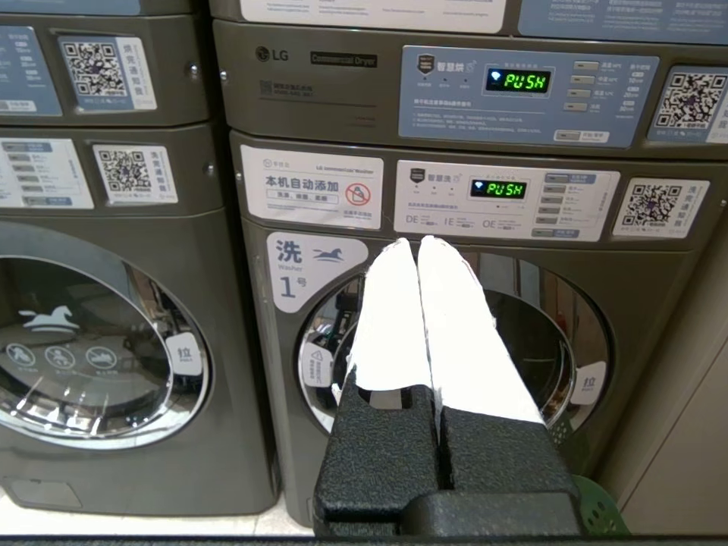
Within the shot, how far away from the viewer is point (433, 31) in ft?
1.75

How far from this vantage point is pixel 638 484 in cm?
100.8

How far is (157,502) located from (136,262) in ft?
2.35

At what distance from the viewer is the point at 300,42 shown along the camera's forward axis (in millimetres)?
558

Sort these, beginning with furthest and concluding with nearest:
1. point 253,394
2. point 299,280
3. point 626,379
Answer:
point 253,394, point 626,379, point 299,280

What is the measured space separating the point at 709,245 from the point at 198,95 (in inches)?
30.78

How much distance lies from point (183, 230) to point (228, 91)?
235mm

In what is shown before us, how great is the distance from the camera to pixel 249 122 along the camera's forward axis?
0.63m

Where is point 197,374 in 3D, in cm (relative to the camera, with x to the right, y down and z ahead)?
(-31.3, 19.0, 93.3)

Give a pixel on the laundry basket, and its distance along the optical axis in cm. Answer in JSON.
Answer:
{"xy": [600, 516], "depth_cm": 97.7}

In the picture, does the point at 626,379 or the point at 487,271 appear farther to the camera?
the point at 626,379

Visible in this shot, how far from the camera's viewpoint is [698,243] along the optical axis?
2.240 feet

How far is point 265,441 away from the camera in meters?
1.11

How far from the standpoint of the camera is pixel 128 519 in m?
1.24

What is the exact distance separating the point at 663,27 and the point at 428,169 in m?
0.29

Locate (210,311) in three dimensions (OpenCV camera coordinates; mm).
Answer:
(-264, 65, 854)

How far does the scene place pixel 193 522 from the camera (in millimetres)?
1235

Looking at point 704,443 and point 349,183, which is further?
point 704,443
